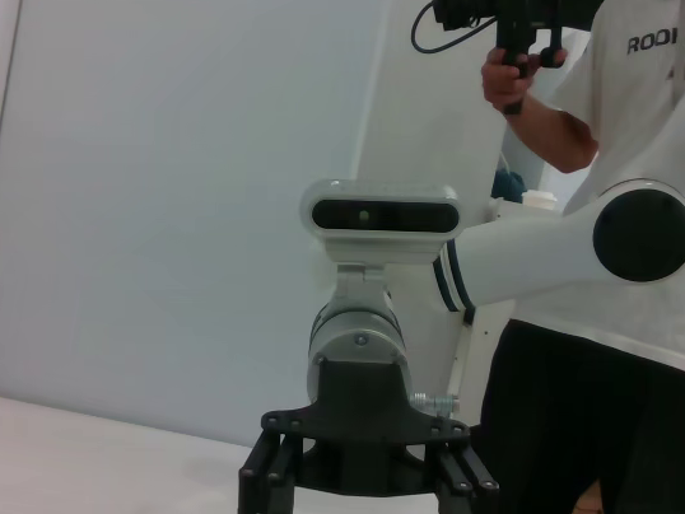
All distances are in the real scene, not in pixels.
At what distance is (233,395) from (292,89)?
0.345 meters

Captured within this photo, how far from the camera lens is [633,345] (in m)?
0.968

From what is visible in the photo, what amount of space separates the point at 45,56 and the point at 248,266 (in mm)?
312

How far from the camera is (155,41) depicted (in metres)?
0.826

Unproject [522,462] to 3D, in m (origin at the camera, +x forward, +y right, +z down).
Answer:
(1.112, 0.255, 0.292)

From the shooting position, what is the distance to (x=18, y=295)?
0.854 meters

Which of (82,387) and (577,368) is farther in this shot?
(577,368)

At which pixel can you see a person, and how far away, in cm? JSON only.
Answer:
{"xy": [666, 88], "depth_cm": 102.0}

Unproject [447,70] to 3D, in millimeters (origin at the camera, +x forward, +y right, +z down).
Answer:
(2002, 269, -479)

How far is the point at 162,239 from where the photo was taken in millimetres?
849

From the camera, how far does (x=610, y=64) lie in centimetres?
109.8

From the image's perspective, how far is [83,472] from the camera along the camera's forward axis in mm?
708

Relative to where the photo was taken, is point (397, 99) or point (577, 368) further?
point (397, 99)

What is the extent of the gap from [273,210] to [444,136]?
49.07 inches

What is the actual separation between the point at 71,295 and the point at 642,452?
70.7 cm

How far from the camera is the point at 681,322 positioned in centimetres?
92.7

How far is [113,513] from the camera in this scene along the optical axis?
2.101 feet
